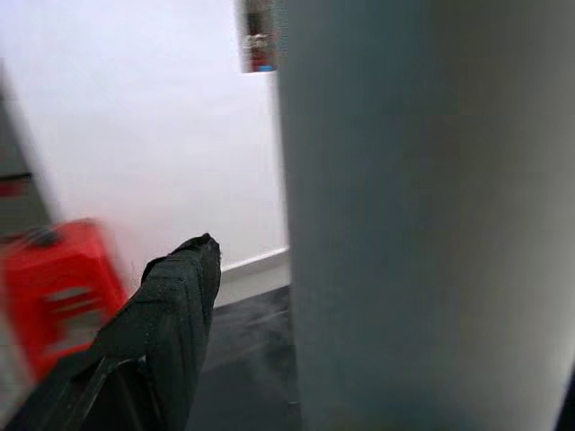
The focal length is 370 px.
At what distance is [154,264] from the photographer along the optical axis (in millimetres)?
86

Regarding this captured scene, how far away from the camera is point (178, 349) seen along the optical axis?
69 mm

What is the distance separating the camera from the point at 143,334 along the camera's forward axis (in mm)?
62

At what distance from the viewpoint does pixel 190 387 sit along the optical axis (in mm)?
74

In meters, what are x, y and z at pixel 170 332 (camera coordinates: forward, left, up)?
(0.066, 0.021, -0.022)

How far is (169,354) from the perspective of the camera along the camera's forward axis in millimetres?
65

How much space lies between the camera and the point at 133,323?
6.5cm

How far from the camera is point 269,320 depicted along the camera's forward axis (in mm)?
302

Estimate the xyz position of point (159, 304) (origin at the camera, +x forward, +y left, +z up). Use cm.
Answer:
(6.9, 2.4, -1.8)

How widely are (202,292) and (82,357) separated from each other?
0.030 m

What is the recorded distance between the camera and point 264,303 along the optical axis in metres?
0.321

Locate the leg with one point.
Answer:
[423,215]
